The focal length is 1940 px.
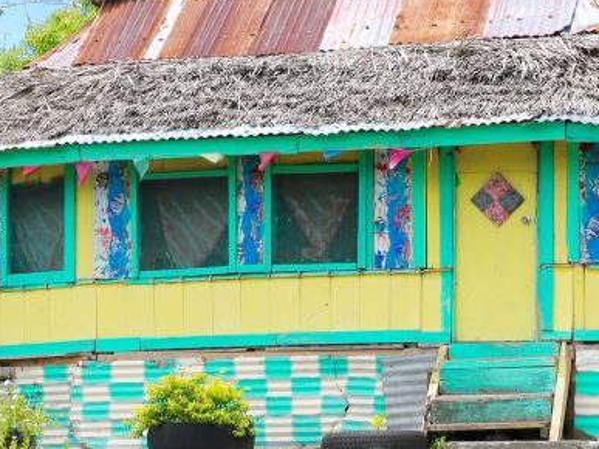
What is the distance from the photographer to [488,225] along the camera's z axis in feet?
53.2

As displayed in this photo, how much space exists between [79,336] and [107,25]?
11.4 ft

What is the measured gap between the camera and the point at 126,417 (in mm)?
16369

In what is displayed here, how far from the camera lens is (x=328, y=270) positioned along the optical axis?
1632 cm

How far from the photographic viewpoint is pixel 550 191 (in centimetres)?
1608

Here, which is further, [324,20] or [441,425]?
[324,20]

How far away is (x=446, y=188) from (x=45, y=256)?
11.7 ft

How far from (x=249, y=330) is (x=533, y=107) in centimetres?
303

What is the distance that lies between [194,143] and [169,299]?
144 centimetres

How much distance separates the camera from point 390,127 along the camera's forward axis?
51.0 ft

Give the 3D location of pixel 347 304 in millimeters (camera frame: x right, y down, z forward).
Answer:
(402, 667, 16236)

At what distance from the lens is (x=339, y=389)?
16.0 metres

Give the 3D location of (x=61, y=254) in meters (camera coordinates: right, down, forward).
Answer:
(-2.07, 0.27, 16.98)

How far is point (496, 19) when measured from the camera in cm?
1747

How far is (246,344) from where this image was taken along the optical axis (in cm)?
1627

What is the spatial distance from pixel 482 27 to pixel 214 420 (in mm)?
5205

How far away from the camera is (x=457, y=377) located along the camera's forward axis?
614 inches

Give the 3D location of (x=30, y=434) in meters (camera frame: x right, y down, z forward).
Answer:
(-2.16, 1.68, 15.62)

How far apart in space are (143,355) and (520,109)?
3828mm
